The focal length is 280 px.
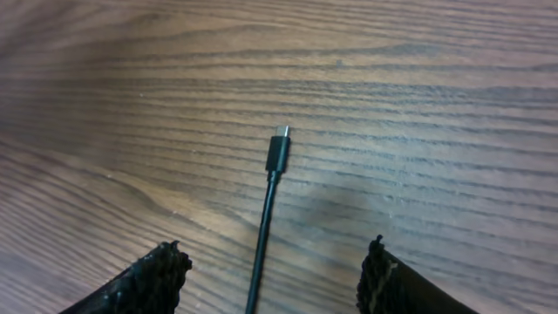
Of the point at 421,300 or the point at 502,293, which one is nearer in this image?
the point at 421,300

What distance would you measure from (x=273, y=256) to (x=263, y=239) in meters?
0.011

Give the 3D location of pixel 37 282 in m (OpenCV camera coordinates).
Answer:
(-0.154, 0.081, 0.180)

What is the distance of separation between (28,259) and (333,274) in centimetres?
19.7

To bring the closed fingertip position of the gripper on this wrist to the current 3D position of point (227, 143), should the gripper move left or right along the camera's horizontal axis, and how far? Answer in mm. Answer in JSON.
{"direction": "left", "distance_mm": 30}

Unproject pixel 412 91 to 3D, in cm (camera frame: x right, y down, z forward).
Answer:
(7.5, -3.6, 15.6)

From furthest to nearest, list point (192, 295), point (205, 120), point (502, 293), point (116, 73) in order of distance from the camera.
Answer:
point (116, 73) → point (205, 120) → point (192, 295) → point (502, 293)

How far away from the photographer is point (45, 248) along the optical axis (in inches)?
7.25

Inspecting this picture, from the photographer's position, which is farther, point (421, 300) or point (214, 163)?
point (214, 163)

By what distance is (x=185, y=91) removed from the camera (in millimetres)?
188

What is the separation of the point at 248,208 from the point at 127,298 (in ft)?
0.332

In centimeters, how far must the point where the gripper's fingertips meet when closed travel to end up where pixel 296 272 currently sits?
6.0

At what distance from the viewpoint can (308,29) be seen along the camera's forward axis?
179 mm

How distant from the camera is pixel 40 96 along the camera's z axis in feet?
0.708

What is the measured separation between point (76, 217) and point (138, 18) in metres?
0.149

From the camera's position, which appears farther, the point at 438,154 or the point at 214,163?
the point at 214,163

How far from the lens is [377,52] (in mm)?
165

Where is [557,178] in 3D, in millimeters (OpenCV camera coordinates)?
(132, 11, 132)

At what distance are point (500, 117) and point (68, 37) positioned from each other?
0.302 metres

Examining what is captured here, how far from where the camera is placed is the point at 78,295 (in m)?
0.172

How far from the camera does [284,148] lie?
6.25 inches

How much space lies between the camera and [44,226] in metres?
0.188

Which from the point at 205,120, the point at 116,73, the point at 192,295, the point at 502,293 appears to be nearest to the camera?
the point at 502,293

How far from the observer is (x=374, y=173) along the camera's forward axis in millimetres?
150

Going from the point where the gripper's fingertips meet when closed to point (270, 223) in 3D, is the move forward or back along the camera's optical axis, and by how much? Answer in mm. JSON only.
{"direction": "forward", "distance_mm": 61}

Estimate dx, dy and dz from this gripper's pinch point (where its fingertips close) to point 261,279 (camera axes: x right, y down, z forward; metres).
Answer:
(-0.008, 0.031, 0.055)

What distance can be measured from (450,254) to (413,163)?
46 mm
